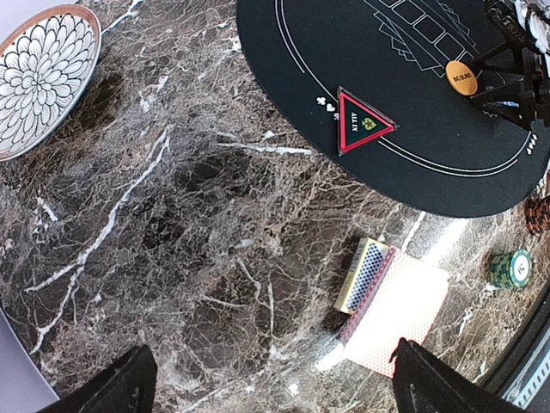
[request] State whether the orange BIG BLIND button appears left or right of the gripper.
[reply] right
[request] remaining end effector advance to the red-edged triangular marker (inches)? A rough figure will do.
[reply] 8 inches
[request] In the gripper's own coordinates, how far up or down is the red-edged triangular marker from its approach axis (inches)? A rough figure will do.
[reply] 2 inches up
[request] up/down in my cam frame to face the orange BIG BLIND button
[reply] up
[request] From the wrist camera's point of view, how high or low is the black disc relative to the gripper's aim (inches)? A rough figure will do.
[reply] 1 inch up
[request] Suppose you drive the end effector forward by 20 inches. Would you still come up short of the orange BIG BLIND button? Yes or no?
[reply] no
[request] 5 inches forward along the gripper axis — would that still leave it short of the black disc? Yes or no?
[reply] yes
